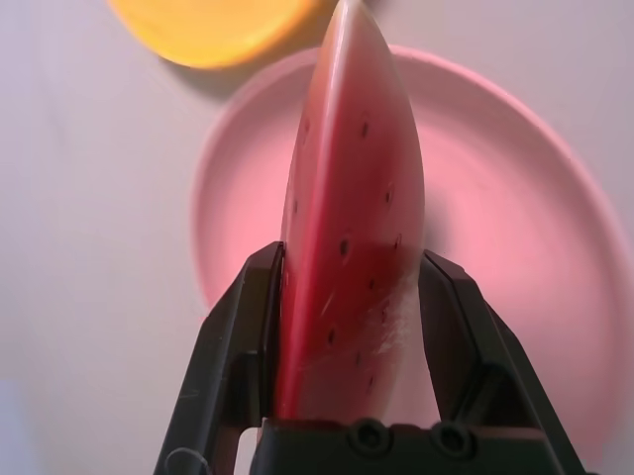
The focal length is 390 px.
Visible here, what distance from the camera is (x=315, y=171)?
7.4cm

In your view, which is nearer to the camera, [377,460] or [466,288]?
[377,460]

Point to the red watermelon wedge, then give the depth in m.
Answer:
(352, 229), 0.083 m

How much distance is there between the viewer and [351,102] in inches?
2.89

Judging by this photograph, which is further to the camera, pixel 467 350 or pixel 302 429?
pixel 467 350

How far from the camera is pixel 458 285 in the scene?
0.101 metres

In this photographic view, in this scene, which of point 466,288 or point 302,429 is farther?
point 466,288

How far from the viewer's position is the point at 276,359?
84mm

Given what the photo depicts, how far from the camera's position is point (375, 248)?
0.308ft

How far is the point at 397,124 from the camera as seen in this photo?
3.51 inches

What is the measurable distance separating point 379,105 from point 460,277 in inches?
2.00

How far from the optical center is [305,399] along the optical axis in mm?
82

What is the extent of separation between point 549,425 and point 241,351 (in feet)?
0.190

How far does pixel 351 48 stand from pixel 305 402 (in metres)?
0.070

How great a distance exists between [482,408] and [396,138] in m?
0.062

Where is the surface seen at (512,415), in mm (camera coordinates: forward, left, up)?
(75, -38, -34)

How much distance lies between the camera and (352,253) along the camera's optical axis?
0.086 m

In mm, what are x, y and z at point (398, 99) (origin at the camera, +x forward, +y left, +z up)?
(88, -18, 32)
